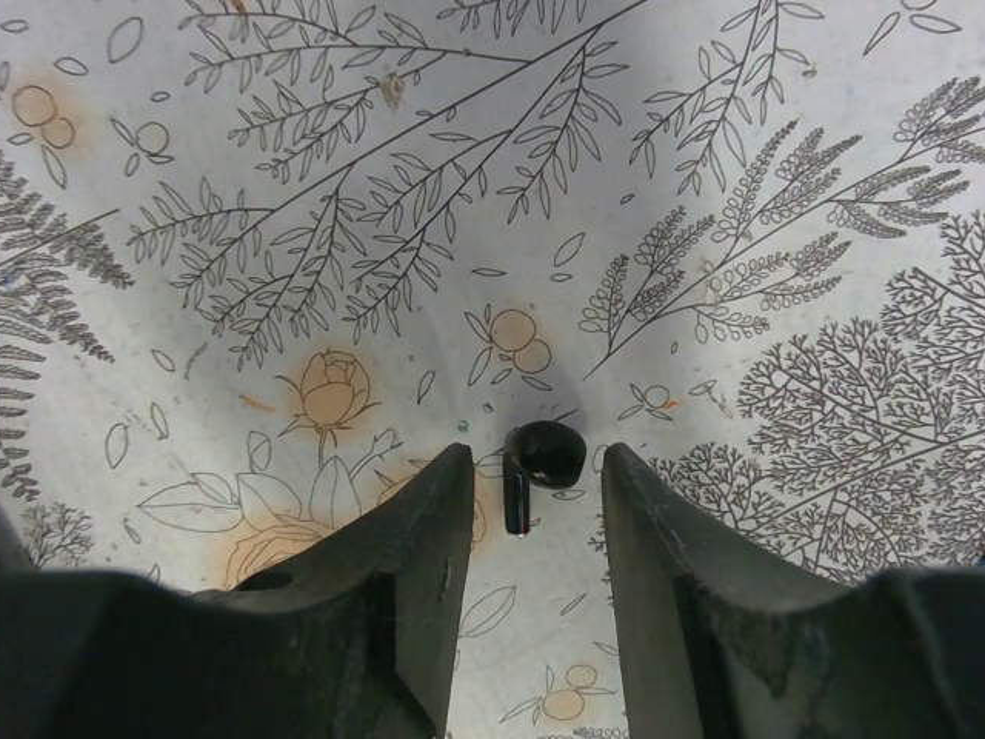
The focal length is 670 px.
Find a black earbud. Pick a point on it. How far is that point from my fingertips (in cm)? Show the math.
Where the fingertips would meet: pixel (536, 459), depth ~ 14.9 cm
Black earbud: pixel (545, 450), depth ~ 15.4 cm
Forward = object depth - fingertip depth = 15.4 - 14.9 = 0.5 cm
Right of the fingertips ~ 0.2 cm
Down from the fingertips ~ -0.1 cm
Straight-line distance = sqrt(forward**2 + right**2 + down**2) = sqrt(0.5**2 + 0.2**2 + (-0.1)**2) = 0.5 cm
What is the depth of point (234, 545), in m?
0.168
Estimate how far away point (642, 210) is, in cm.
14.2
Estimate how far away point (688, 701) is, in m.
0.062
